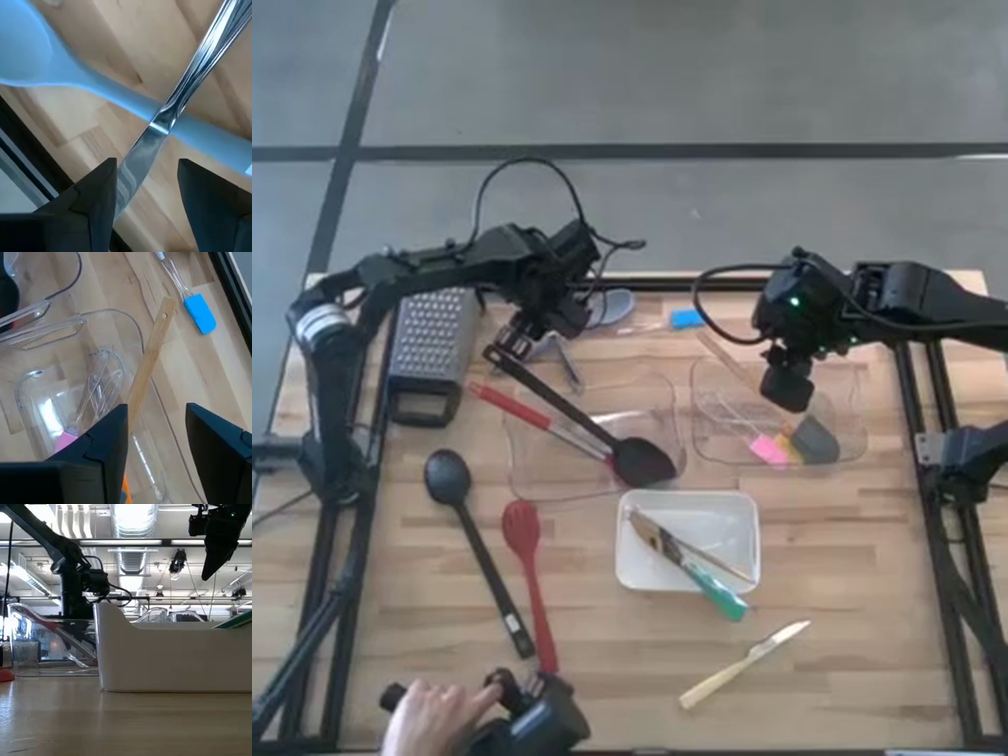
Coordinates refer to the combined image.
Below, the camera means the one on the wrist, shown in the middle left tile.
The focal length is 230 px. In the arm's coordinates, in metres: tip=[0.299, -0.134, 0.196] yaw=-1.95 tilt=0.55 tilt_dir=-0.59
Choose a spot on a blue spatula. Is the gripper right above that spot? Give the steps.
Blue spatula: pixel (199, 314)
Where the gripper would land: (133, 415)
Gap right in the image ≈ 0.105 m
Gap up in the image ≈ 0.150 m
Image right, in the arm's axes = (cos(yaw), sin(yaw)) = (cos(-1.95), sin(-1.95)) = (-0.370, -0.929)
Image up, in the arm's axes = (-sin(yaw), cos(yaw)) = (0.929, -0.370)
Move = gap right × image right + gap up × image up = 0.105 × (-0.370, -0.929) + 0.150 × (0.929, -0.370) = (0.101, -0.153) m
Goal = tip + move = (0.299, -0.134) + (0.101, -0.153) = (0.400, -0.287) m
Distance to move = √(0.101² + (-0.153)²) = 0.183 m
Lined up (within 0.02 m)? 0.183 ≥ 0.02, so no
